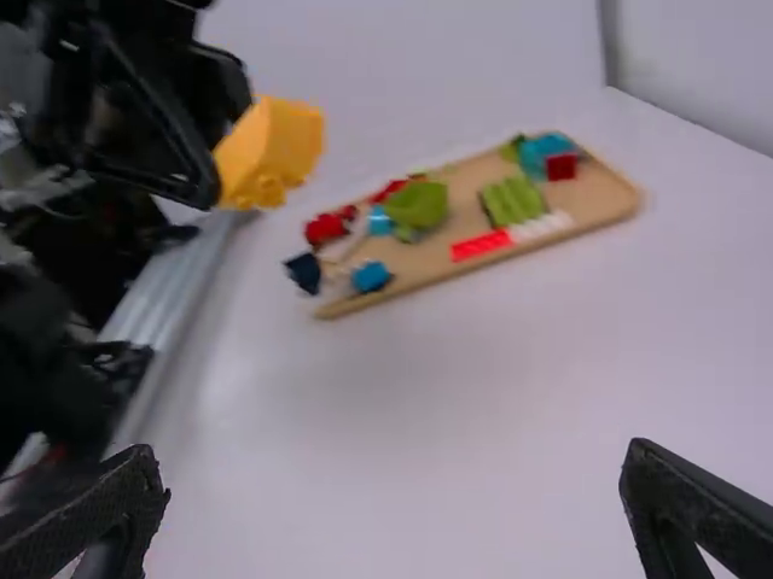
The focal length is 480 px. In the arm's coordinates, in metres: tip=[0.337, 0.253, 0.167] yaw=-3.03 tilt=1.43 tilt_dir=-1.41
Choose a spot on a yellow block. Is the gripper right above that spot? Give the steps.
Yellow block: pixel (269, 153)
Where the gripper would land: below the image
Error right in the image ~ -0.034 m
Error up in the image ~ 0.119 m
Image right, in the arm's axes = (cos(yaw), sin(yaw)) = (cos(-3.03), sin(-3.03)) = (-0.994, -0.111)
Image up, in the arm's axes = (-sin(yaw), cos(yaw)) = (0.111, -0.994)
Move = error right * image right + error up * image up = -0.034 * (-0.994, -0.111) + 0.119 * (0.111, -0.994) = (0.047, -0.115) m
Goal = tip + move = (0.337, 0.253) + (0.047, -0.115) = (0.384, 0.138) m
Distance to move = sqrt(0.047**2 + (-0.115)**2) = 0.124 m
Lined up (within 0.02 m)? 0.124 >= 0.02, so no
